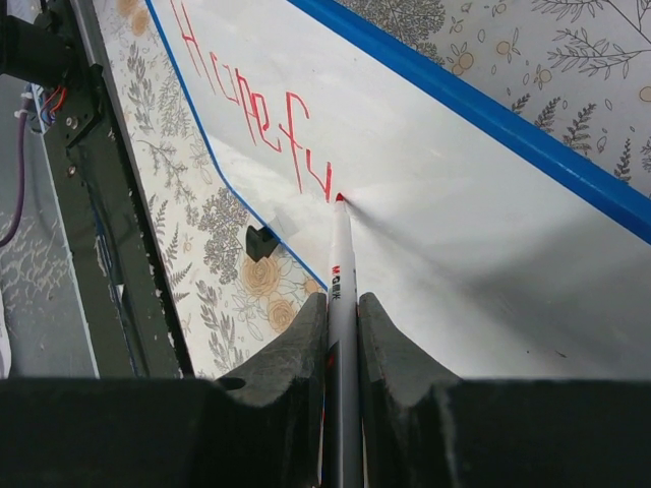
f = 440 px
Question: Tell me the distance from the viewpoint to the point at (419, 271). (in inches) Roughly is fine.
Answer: ~7 in

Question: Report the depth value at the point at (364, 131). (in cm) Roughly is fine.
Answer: ~15 cm

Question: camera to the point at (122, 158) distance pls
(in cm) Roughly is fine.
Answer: ~48 cm

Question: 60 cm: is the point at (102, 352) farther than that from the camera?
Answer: No

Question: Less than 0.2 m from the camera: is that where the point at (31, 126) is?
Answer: No

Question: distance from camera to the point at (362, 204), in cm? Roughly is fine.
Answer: ~18 cm

